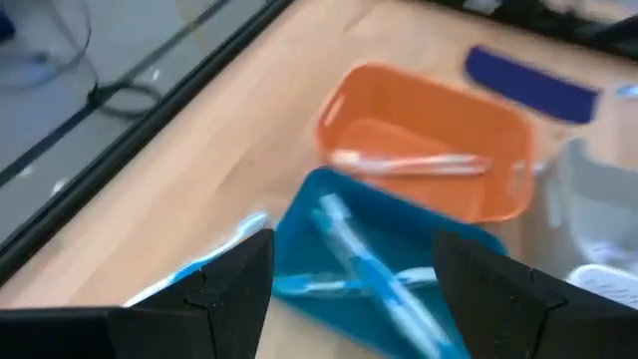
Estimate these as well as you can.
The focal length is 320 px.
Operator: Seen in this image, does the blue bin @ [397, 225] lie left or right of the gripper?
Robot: right
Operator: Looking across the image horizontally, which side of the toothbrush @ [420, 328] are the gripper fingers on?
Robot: left
